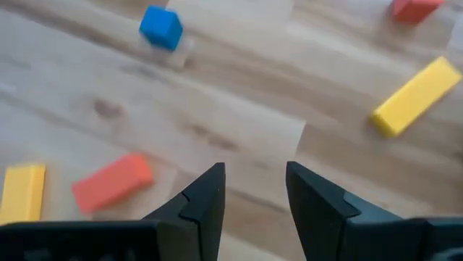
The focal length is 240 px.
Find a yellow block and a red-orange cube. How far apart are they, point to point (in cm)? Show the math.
Yellow block: at (436, 79), depth: about 22.9 cm
Red-orange cube: at (118, 180), depth: about 21.0 cm
Gap across the image: about 31.7 cm
Depth gap = 22.9 - 21.0 = 1.9 cm
Straight-line distance = sqrt(gap across the image^2 + depth gap^2) = sqrt(31.7^2 + 1.9^2) = 31.8 cm
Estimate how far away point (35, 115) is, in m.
0.253
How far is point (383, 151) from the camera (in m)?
0.240
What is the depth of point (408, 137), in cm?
24.2
